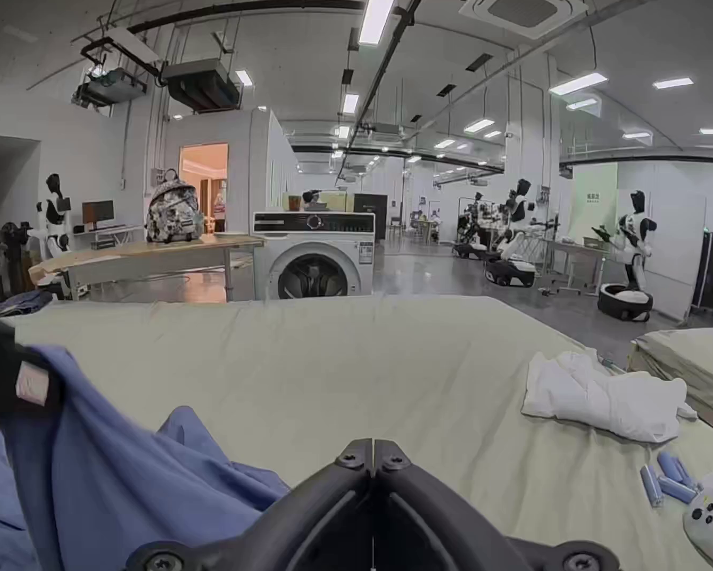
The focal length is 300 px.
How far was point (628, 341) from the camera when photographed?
2.099m

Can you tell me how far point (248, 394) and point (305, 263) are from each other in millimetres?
1128

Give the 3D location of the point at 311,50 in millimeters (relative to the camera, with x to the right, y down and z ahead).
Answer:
(-1188, -5831, 6065)

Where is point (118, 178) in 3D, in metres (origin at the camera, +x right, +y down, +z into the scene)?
(-4.753, -2.227, 4.633)

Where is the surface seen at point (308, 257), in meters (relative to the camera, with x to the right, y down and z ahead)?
(-0.236, -0.141, 1.474)

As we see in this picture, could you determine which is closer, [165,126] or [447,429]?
[447,429]

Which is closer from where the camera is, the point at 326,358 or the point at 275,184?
the point at 326,358

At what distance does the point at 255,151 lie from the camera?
578.2 centimetres

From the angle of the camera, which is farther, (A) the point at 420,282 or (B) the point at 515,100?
(B) the point at 515,100

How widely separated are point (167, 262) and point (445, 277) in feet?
13.518

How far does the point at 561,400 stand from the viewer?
0.362m

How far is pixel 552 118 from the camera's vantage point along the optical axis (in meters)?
5.281

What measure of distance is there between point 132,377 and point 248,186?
20.326 ft

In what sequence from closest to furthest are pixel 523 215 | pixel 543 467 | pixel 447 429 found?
pixel 543 467 → pixel 447 429 → pixel 523 215

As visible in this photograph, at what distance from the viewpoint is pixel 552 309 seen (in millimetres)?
3032

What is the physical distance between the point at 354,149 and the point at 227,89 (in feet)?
12.457

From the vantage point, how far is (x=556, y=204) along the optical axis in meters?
5.661

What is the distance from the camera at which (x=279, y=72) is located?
6.863 meters

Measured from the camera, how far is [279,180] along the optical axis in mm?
7179

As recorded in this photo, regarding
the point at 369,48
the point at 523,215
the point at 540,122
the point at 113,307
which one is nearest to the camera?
the point at 113,307

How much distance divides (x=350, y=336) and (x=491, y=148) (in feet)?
28.502

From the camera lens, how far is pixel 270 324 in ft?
2.355

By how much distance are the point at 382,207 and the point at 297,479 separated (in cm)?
781.3
